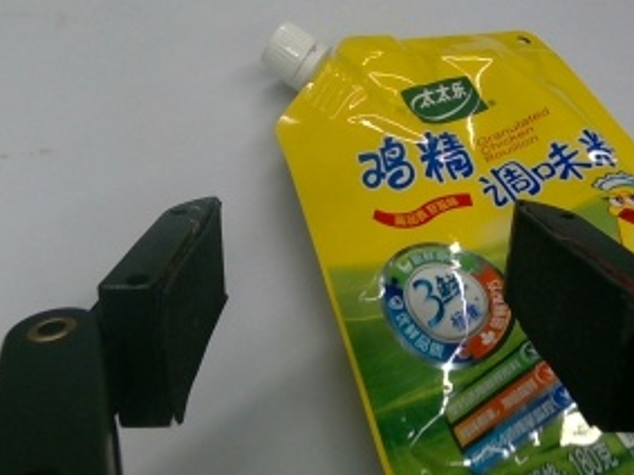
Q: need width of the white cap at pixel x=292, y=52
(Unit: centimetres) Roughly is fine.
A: 2 centimetres
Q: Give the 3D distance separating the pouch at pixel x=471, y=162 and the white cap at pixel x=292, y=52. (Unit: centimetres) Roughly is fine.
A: 8 centimetres
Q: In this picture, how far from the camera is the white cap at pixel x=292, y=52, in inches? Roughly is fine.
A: 7 inches
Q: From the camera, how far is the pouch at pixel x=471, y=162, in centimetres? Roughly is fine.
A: 19 centimetres
